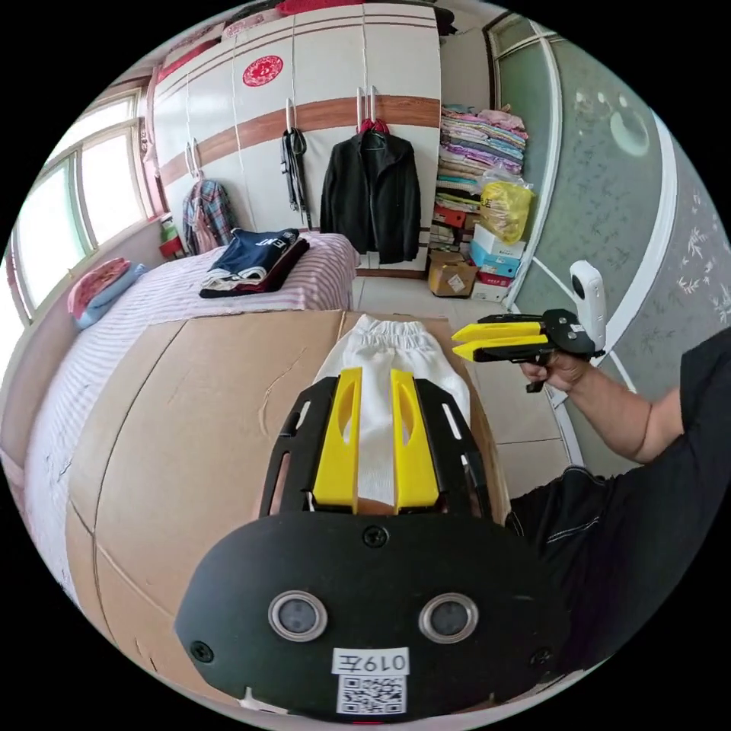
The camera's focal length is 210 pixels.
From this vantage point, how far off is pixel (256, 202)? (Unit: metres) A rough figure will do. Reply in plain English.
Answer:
It's roughly 1.6 meters from the lens.
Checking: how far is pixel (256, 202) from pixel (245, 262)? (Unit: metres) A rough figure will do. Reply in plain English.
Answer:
Around 1.7 meters, point to point.
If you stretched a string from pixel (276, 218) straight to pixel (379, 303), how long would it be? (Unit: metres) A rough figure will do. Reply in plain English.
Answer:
Straight line: 1.4 meters.
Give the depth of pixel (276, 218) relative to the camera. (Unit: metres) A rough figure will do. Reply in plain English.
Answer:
Close to 1.7 meters.
